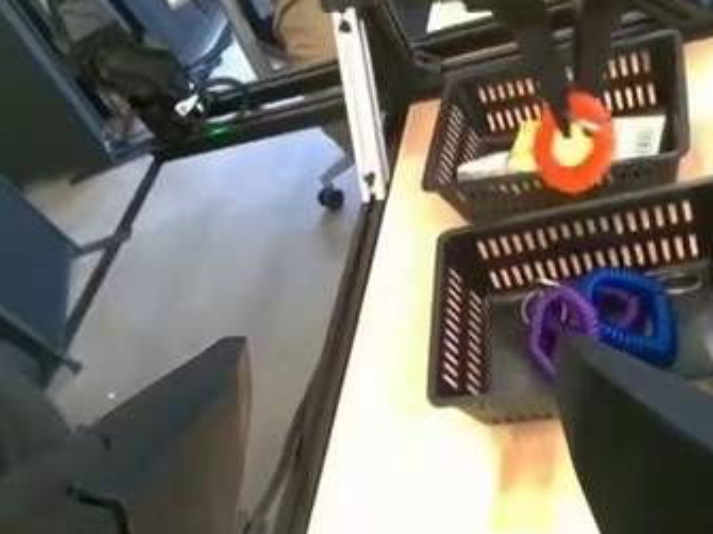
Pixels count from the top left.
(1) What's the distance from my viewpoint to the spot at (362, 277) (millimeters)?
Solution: 492 millimeters
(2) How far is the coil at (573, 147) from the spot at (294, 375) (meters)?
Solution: 1.357 meters
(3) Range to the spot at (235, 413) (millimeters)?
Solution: 92 millimeters
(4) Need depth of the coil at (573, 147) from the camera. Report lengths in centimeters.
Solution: 31.0 centimeters
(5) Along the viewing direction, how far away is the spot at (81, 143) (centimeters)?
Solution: 274.8 centimeters
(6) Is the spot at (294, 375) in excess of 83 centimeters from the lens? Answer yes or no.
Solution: yes
